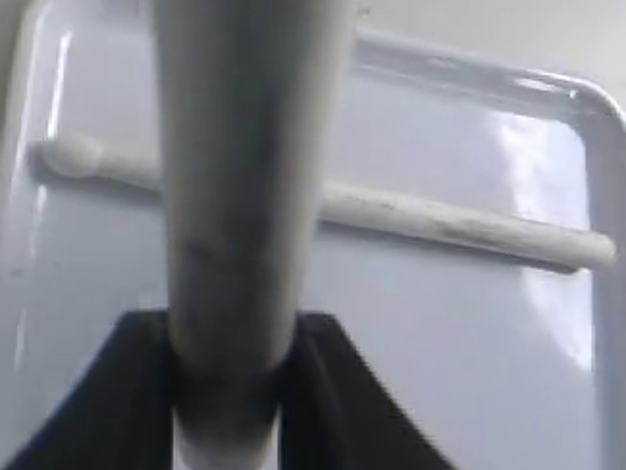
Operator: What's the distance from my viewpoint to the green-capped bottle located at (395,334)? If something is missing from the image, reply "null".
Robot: null
Operator: Is the gap between the camera and the surface at (147,79) smaller than 0.2 meters?
Robot: No.
Operator: The surface at (430,286) and the surface at (536,228): distance?
Robot: 0.050 meters.
Operator: Find the tray. Give the pixel, then the depth in meters. If something is missing from the image, reply "null".
Robot: (461,363), 0.359 meters
